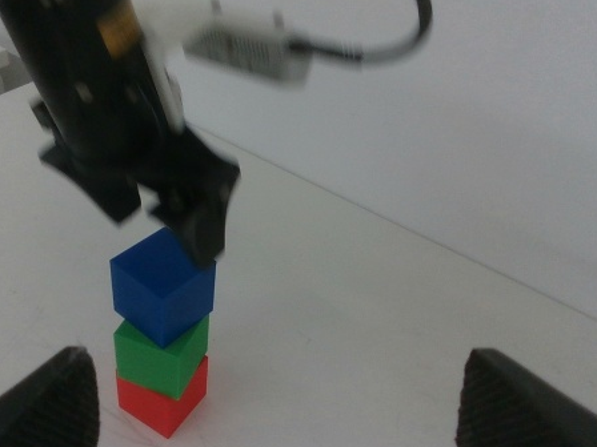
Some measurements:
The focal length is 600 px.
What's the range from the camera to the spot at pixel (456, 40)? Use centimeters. 55.5
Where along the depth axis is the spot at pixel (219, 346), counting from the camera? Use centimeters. 52.7
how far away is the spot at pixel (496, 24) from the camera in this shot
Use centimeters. 53.4
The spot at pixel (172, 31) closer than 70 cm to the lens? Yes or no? yes
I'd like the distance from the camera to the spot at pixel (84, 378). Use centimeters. 10.5
